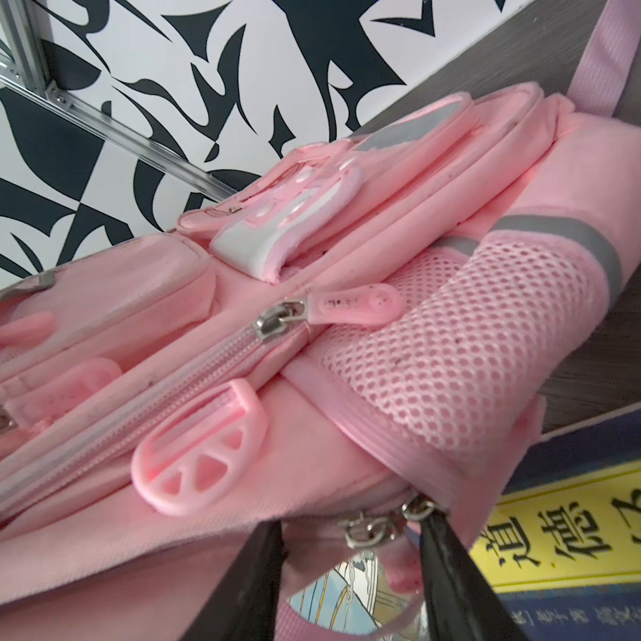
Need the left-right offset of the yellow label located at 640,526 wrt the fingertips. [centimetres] right by 8.5
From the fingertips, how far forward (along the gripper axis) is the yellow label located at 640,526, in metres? 0.015
